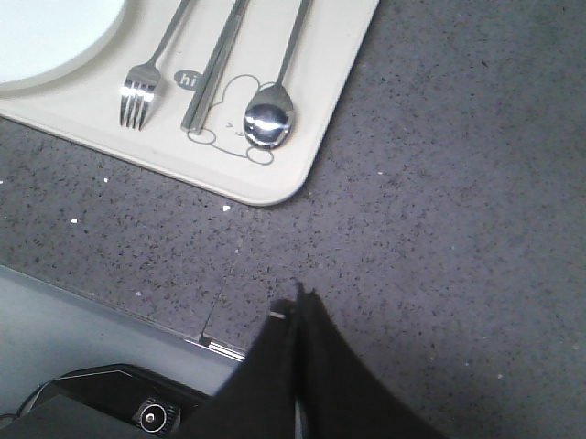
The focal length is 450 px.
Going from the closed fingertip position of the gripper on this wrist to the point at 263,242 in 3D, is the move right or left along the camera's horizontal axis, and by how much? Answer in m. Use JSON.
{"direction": "left", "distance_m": 0.021}

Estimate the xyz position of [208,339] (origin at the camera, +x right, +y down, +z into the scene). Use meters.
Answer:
(-0.051, 0.082, 0.282)

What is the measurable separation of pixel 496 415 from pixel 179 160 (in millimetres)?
262

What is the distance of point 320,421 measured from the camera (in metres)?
0.07

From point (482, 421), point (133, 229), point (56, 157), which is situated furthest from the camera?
point (56, 157)

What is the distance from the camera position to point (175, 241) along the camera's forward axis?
12.02 inches

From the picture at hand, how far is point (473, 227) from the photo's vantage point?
1.020 feet

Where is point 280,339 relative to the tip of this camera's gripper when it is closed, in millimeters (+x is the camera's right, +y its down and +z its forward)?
(-5, -6, -26)

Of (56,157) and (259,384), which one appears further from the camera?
(56,157)

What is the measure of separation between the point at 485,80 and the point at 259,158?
0.19m

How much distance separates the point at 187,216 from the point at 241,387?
0.25 metres

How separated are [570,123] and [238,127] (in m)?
0.25

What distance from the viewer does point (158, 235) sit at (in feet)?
1.01

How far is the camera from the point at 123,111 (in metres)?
0.34

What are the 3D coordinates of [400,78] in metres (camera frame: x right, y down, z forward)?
(0.088, -0.104, 0.359)

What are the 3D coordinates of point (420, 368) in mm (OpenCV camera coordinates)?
(79, 97, 276)

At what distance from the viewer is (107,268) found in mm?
298

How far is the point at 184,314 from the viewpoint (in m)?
0.29

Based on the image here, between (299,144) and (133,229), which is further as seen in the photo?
(299,144)

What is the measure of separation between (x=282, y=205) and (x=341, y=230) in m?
0.04

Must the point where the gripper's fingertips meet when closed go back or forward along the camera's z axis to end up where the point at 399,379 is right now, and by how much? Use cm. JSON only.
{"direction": "forward", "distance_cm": 15.7}

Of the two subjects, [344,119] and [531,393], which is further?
[344,119]

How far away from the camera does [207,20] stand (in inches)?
14.90

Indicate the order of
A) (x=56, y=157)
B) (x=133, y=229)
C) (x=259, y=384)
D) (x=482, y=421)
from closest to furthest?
(x=259, y=384)
(x=482, y=421)
(x=133, y=229)
(x=56, y=157)

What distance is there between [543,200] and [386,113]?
0.414ft

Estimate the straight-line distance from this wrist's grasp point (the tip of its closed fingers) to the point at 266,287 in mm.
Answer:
179

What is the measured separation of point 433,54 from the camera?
0.37 metres
